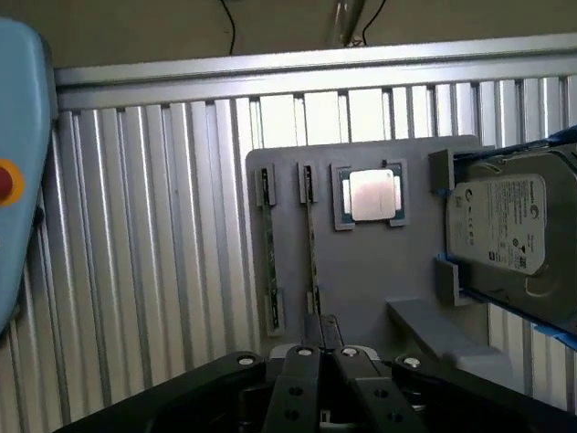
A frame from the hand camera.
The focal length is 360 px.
[request] Is the spot at pixel (167,200) more distant from the camera than 30 inches? Answer yes or no.
[reply] No
[request] distance from camera to the spot at pixel (316,278)? Give it in inches.
[reply] 12.4
[request] Say the depth of the spot at pixel (263,278). Give it in inches.
[reply] 12.9
[request] How far does the camera sit from the spot at pixel (342,161)? Give it in inches.
[reply] 12.5
[request] The spot at pixel (342,161) is how far from the spot at pixel (343,19)? Give it in inches.
[reply] 40.7
